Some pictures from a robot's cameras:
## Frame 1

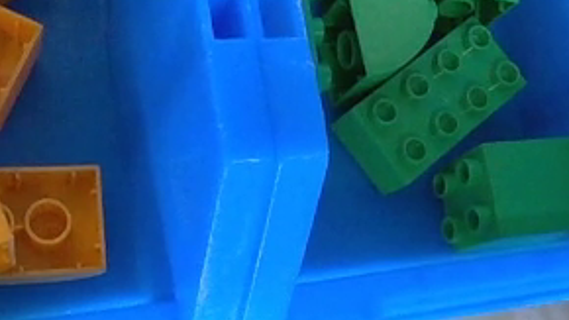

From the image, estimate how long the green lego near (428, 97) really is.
Approx. 6.6 centimeters.
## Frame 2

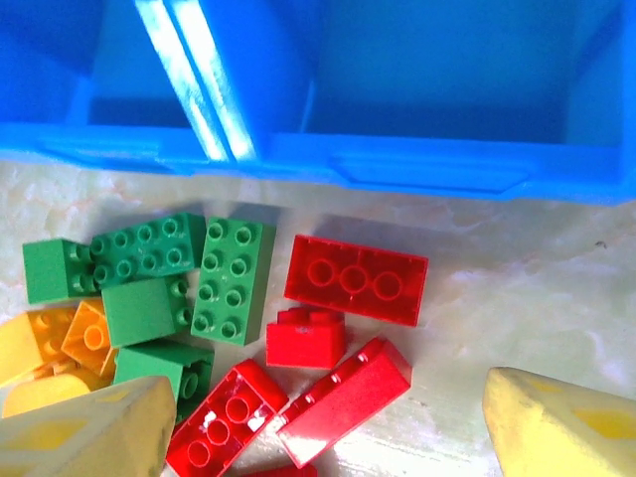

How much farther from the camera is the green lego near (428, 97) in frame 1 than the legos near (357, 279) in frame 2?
7.9 centimeters.
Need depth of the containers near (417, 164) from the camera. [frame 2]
Approx. 14.8 centimeters.
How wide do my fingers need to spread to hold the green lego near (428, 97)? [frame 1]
Approx. 3.1 centimeters.
